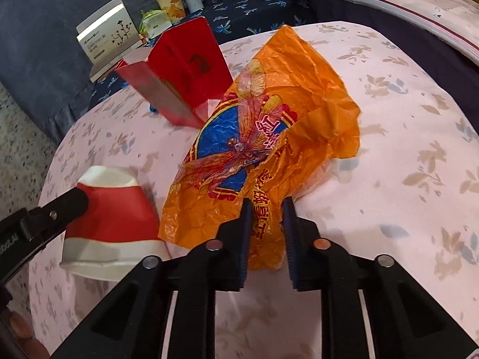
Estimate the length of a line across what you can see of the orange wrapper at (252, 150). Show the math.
Real size ≈ 6.7 cm
Edges: (207, 120), (302, 184)
Apparent size = sqrt((302 - 207)^2 + (184 - 120)^2) = 115 px
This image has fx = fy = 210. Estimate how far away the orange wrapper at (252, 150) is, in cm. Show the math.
Depth = focal length * real size / apparent size = 210 * 6.7 / 115 = 12.2 cm
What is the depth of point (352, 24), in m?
0.273
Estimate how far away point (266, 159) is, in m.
0.120
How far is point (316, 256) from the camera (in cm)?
7.1
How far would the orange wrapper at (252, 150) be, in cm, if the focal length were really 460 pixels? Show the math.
Depth = focal length * real size / apparent size = 460 * 6.7 / 115 = 26.8 cm
